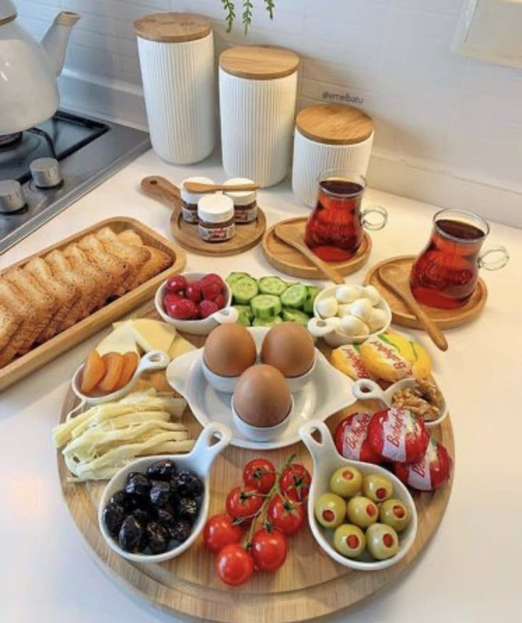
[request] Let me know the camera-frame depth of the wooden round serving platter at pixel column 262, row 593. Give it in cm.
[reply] ~72.7 centimetres
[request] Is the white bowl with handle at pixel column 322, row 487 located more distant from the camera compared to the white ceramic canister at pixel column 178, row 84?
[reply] Nope
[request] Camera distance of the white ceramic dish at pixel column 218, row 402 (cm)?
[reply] ~85.1 centimetres
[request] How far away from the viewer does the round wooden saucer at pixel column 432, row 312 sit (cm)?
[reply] ~94.7 centimetres
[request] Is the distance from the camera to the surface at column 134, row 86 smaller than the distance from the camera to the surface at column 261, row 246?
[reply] Nope
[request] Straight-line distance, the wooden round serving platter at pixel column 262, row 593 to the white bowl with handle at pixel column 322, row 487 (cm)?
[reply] ~10.2 centimetres
